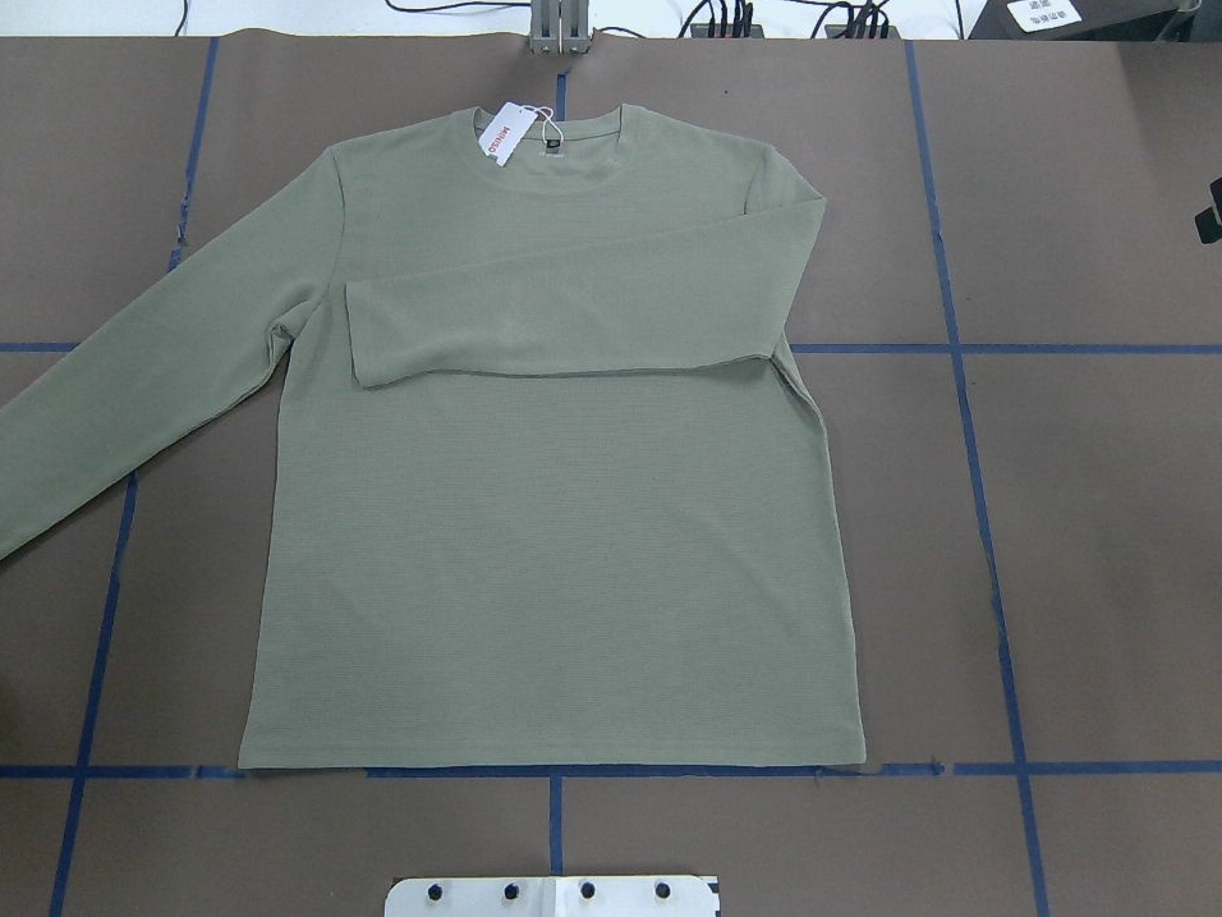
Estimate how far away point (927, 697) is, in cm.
78.6
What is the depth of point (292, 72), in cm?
102.3
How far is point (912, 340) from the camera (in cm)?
90.4
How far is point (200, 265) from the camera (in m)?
0.927
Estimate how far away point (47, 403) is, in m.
0.865
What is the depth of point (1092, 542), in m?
0.832
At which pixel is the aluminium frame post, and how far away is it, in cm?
(560, 24), 99.0 cm
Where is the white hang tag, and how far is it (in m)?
(509, 127), 0.984 m
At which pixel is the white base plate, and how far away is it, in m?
(565, 894), 0.704 m
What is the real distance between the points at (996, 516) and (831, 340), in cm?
22.9
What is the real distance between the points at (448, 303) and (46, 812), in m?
0.570
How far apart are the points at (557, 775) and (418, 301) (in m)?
0.476
